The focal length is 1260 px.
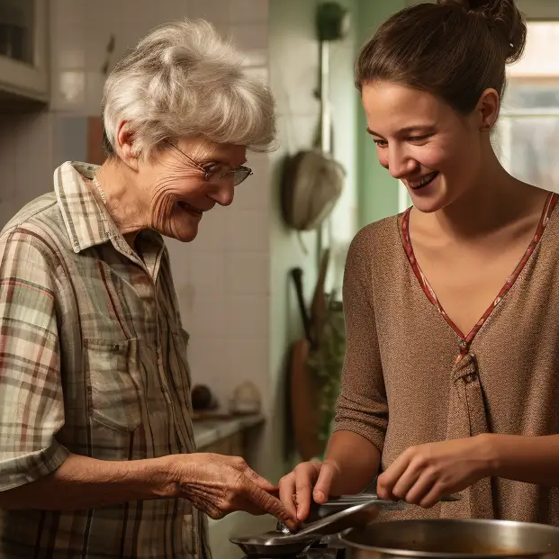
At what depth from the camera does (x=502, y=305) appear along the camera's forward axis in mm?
1779

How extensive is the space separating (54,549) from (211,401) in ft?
7.25

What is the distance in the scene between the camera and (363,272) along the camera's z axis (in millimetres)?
1943

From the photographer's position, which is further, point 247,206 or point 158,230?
point 247,206

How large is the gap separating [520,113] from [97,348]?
4.08 metres

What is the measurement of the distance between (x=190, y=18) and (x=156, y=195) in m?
2.19

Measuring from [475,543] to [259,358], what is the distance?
8.32 feet

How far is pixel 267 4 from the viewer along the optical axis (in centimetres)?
384

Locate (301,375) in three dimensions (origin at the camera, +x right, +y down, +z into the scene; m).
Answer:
(0.07, 0.32, 4.13)

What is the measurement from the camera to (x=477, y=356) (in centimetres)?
178

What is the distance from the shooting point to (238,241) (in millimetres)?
3891

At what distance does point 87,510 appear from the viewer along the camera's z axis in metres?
1.69

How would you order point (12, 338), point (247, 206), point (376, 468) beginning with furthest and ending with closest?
point (247, 206) > point (376, 468) > point (12, 338)

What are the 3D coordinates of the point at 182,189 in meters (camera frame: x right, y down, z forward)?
(-0.14, -0.13, 1.79)

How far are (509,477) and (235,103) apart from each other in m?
0.64

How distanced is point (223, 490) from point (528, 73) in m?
4.22

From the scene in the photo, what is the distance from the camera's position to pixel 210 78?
5.84 ft

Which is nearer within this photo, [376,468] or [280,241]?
[376,468]

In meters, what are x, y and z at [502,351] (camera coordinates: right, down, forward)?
(0.31, 0.10, 1.76)

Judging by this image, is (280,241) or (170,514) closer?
(170,514)

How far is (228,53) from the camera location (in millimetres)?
1843

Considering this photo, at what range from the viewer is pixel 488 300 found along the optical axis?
5.93ft

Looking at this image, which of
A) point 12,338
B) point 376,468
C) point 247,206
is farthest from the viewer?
point 247,206
